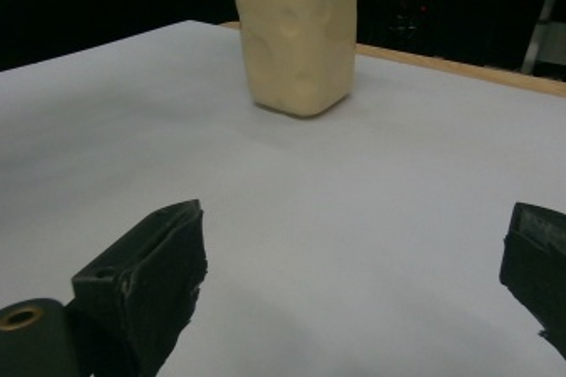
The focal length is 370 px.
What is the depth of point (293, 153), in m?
0.287
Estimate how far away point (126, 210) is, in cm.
24.0
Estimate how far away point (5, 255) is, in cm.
21.1
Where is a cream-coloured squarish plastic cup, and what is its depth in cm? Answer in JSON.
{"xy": [297, 32], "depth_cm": 27.5}
